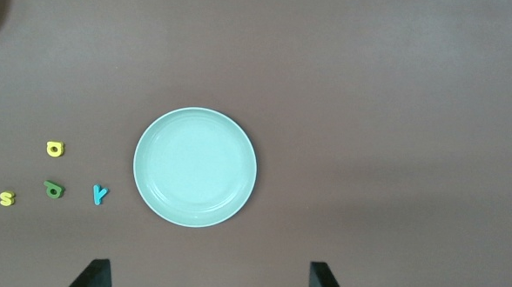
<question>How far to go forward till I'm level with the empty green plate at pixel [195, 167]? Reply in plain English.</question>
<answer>Depth-wise, along the approach, the empty green plate at pixel [195, 167] lies in front of the fingers by 402 millimetres.</answer>
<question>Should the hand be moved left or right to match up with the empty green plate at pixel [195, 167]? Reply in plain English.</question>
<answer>The empty green plate at pixel [195, 167] is positioned to the gripper's left.</answer>
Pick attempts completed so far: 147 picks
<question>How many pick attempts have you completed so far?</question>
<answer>147 picks</answer>
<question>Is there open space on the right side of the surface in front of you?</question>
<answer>Yes, it's clear.</answer>
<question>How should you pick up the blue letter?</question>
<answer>Pinch it gently, with the fingertips close to the surface.</answer>
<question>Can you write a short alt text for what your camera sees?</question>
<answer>A round dish and a few small colorful letters rest on a plain brown surface.</answer>
